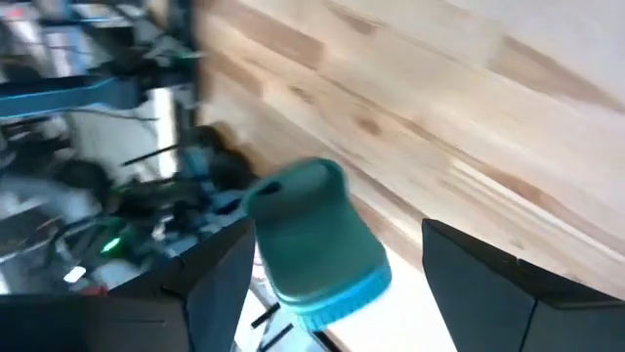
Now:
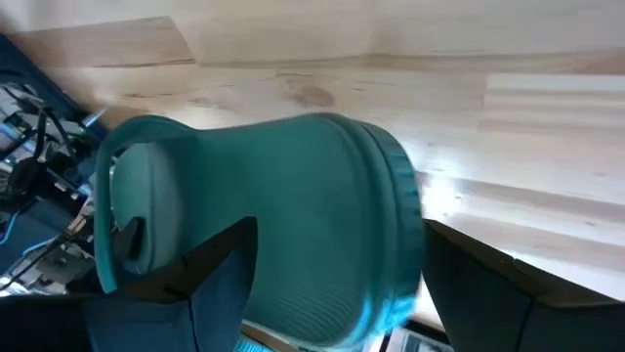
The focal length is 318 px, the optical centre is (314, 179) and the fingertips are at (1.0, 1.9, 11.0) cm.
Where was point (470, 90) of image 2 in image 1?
[444, 161]
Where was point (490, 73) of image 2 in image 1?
[456, 158]
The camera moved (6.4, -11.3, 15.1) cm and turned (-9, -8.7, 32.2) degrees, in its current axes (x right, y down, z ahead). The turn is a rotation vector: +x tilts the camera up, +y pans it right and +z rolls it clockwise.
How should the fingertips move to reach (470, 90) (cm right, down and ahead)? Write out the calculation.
Same point in image 1: (444, 161)
Lens distortion: small
Without the rotation = (444, 161) rotated by (9, 8.7, -32.2) degrees = (460, 20)
Parallax in y = 20 - 90 = -70 px
Pixels from centre = 20 - 179 = -159 px
Depth = (focal length × move down - pixels from centre × move ahead) / parallax = (318 × (-11.3) - (-159) × 15.1) / (-70) = (-3593.4 - (-2400.9)) / (-70) = -1192.5 / (-70) = 17.0 cm
Right of the camera = (x - centre x) × depth / focal length = (470 - 314) × 17.0 / 318 = 8.3 cm
Down from the camera = (y - centre y) × depth / focal length = (90 - 179) × 17.0 / 318 = -4.8 cm
From the fingertips = (right, down, depth) - fingertips = (8.3, -4.8, 17.0) - (1.0, 1.9, 11.0) = (7.3, -6.7, 6.0) cm
Would closing now pinch that exact spot? no
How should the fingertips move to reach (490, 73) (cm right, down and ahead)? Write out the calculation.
Same point in image 1: (456, 158)
Lens distortion: small
Without the rotation = (456, 158) rotated by (9, 8.7, -32.2) degrees = (471, 9)
Parallax in y = 9 - 73 = -64 px
Pixels from centre = 9 - 179 = -170 px
Depth = (focal length × move down - pixels from centre × move ahead) / parallax = (318 × (-11.3) - (-170) × 15.1) / (-64) = (-3593.4 - (-2567)) / (-64) = -1026.4 / (-64) = 16.0 cm
Right of the camera = (x - centre x) × depth / focal length = (490 - 314) × 16.0 / 318 = 8.9 cm
Down from the camera = (y - centre y) × depth / focal length = (73 - 179) × 16.0 / 318 = -5.3 cm
From the fingertips = (right, down, depth) - fingertips = (8.9, -5.3, 16.0) - (1.0, 1.9, 11.0) = (7.9, -7.2, 5.0) cm
Would closing now pinch that exact spot? no
